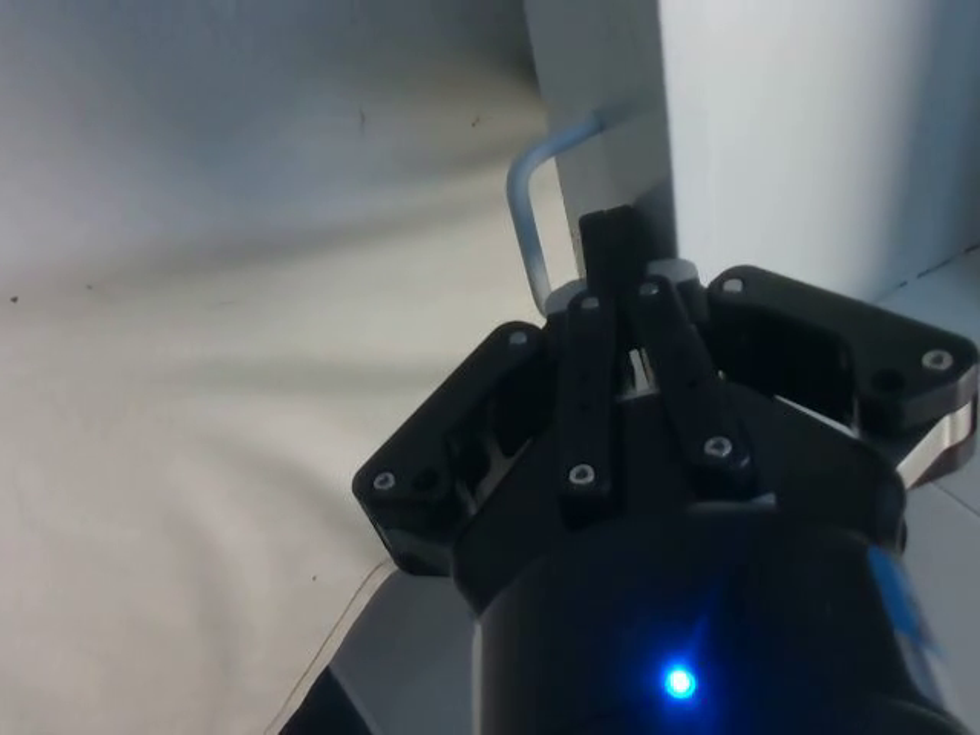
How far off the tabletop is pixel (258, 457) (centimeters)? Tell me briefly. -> Its height is 0.0cm.
